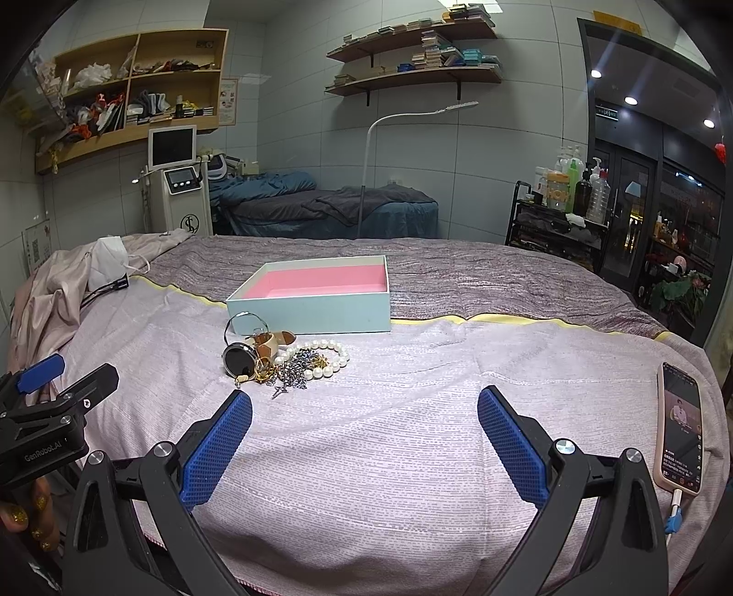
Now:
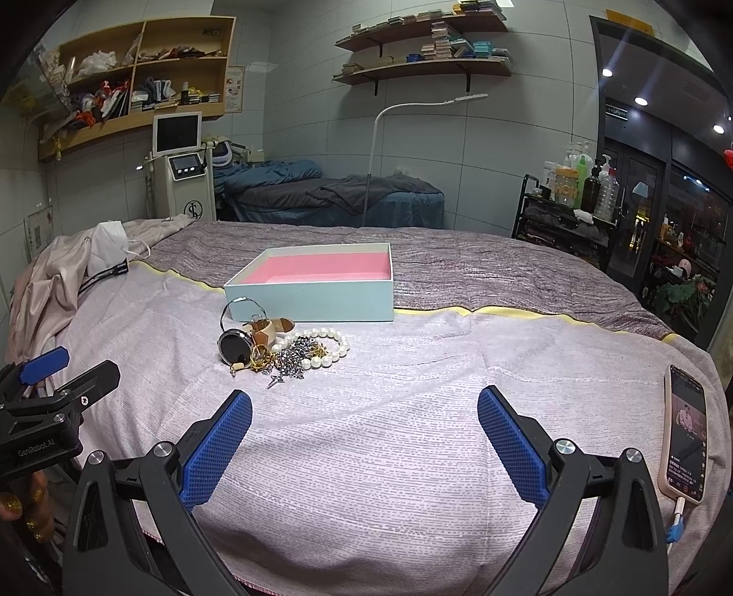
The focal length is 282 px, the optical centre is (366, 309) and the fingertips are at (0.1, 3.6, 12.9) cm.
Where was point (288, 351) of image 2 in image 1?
[290, 362]
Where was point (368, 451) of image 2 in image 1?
[370, 455]
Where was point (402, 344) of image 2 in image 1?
[400, 354]
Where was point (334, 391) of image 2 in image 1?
[336, 400]
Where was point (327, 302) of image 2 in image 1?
[326, 315]
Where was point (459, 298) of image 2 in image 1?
[454, 307]
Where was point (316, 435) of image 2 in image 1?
[321, 441]
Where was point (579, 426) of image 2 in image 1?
[572, 425]
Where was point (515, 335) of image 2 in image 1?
[508, 341]
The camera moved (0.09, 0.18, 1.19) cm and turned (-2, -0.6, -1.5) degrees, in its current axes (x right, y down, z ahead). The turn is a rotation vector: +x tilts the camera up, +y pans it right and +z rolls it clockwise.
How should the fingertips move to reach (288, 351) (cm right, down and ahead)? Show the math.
Same point in image 1: (290, 362)
Lens distortion: small
Corrected for the turn = (290, 362) rotated by (2, 0.6, 1.5) degrees = (292, 350)
Disparity in x = 292 - 288 = 4 px, too small to triangulate
Depth by eye ≈ 25.6 cm
Right of the camera ≈ -7.3 cm
Down from the camera ≈ 4.0 cm
Offset = (right, down, depth) - fingertips = (-7.3, 4.0, 25.6) - (0.1, 3.6, 12.9) = (-7.4, 0.4, 12.7) cm
Between the fingers? no
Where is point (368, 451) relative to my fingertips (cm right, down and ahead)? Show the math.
Same point in image 1: (370, 455)
Lens distortion: small
Corrected for the turn = (370, 455) rotated by (2, 0.6, 1.5) degrees = (369, 443)
Disparity in y = 443 - 451 = -8 px, too small to triangulate
Depth by eye ≈ 16.6 cm
Right of the camera ≈ 0.1 cm
Down from the camera ≈ 9.2 cm
Offset = (right, down, depth) - fingertips = (0.1, 9.2, 16.6) - (0.1, 3.6, 12.9) = (0.0, 5.6, 3.7) cm
Between the fingers? no
